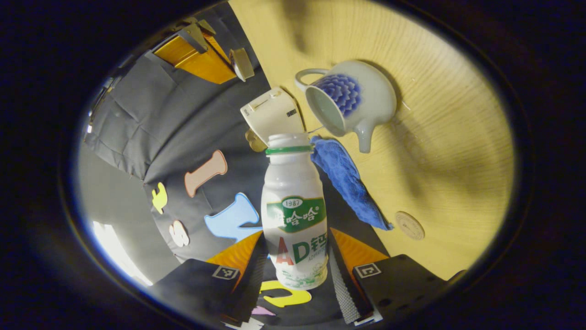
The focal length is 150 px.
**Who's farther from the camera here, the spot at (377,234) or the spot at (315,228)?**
spot at (377,234)

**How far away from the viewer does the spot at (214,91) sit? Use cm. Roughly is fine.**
49

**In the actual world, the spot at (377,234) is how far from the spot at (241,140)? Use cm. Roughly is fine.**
73

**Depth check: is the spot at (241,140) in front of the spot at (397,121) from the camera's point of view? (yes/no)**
no

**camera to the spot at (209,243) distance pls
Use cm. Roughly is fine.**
52

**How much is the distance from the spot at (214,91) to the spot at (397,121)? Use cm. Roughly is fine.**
66

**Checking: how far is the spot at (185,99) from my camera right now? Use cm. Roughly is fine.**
48

